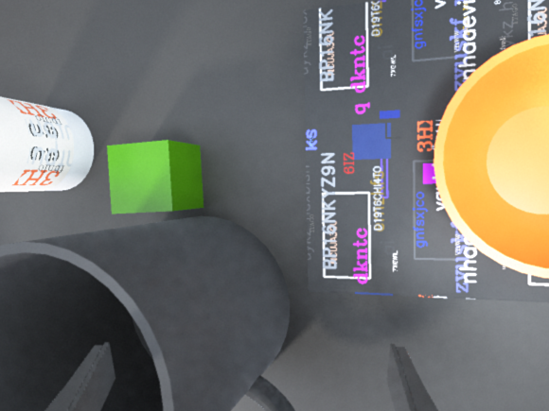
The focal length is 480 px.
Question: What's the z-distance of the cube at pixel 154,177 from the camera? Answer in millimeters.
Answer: 210 mm

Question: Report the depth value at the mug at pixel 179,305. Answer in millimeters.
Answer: 140 mm

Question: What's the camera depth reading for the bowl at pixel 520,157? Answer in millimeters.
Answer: 181 mm

